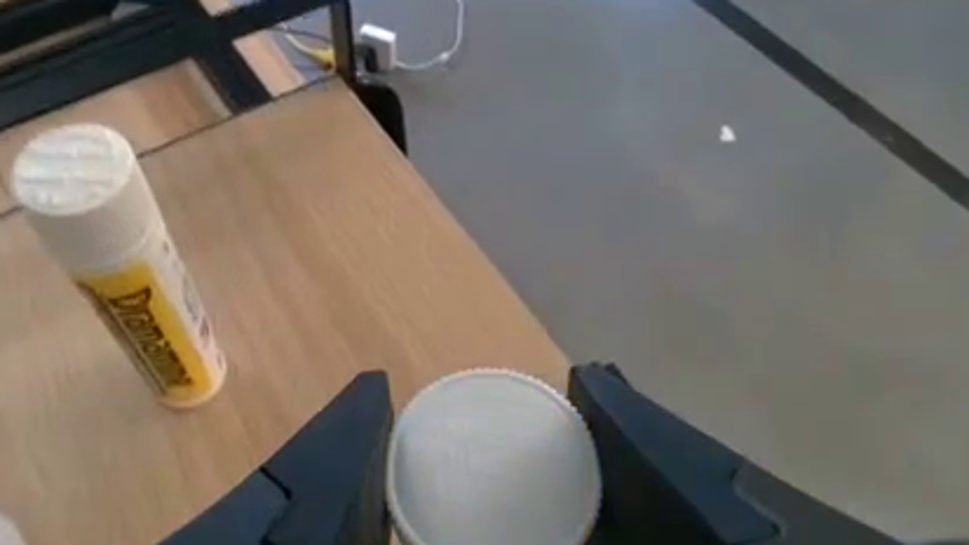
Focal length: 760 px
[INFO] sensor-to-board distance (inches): 7
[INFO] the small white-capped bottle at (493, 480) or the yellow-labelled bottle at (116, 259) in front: small white-capped bottle
